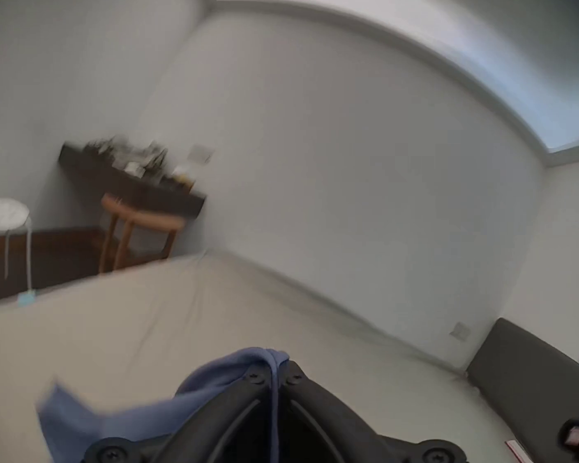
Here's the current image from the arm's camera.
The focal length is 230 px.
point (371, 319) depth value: 1.37 m.
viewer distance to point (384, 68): 1.33 m.
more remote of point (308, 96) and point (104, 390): Point (308, 96).
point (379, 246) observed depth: 1.36 m.
